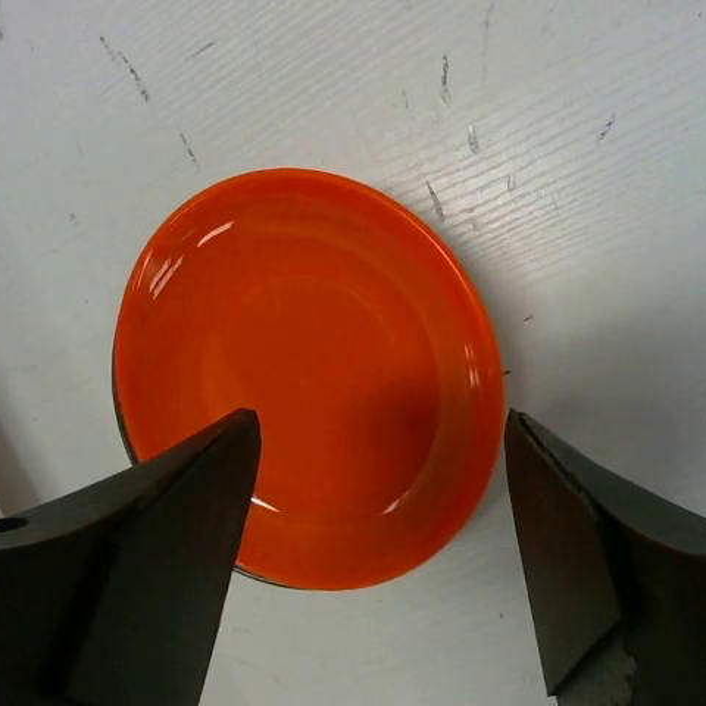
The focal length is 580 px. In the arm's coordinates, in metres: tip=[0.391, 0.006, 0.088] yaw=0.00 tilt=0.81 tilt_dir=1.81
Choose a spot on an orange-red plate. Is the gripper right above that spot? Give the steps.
Orange-red plate: at (311, 368)
Where the gripper would land: (428, 391)
Gap right in the image ≈ -0.046 m
Gap up in the image ≈ 0.006 m
Image right, in the arm's axes = (cos(yaw), sin(yaw)) = (cos(0.00), sin(0.00)) = (1.000, 0.000)
Image up, in the arm's axes = (-sin(yaw), cos(yaw)) = (0.000, 1.000)
Move = gap right × image right + gap up × image up = -0.046 × (1.000, 0.000) + 0.006 × (0.000, 1.000) = (-0.046, 0.006) m
New position = tip + move = (0.391, 0.006) + (-0.046, 0.006) = (0.345, 0.012) m
Distance to move = √((-0.046)² + 0.006²) = 0.046 m
Lined up (within 0.02 m)? 0.046 ≥ 0.02, so no
